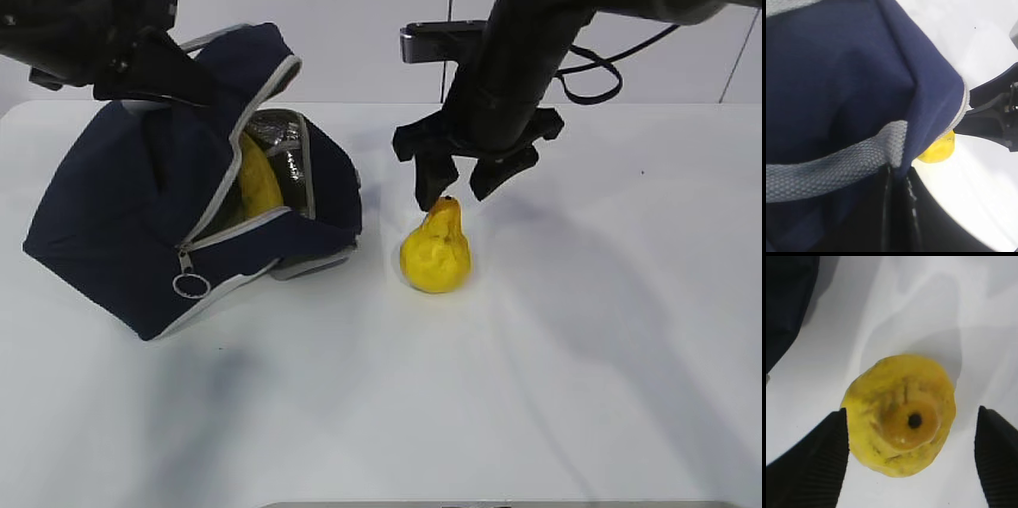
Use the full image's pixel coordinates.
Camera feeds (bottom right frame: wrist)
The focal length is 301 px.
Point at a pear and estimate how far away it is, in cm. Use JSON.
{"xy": [899, 414], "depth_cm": 14.3}
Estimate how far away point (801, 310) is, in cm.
18.9
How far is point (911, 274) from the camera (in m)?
0.210
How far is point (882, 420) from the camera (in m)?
0.148
